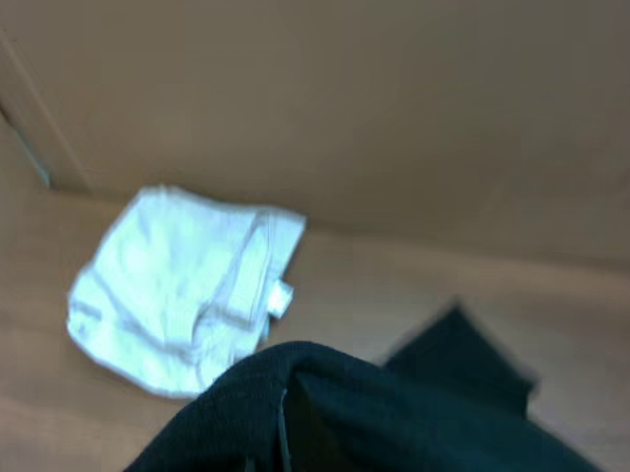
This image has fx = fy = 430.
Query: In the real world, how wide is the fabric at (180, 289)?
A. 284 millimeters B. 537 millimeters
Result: A
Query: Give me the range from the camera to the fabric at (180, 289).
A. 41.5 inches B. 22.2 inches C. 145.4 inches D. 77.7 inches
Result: B
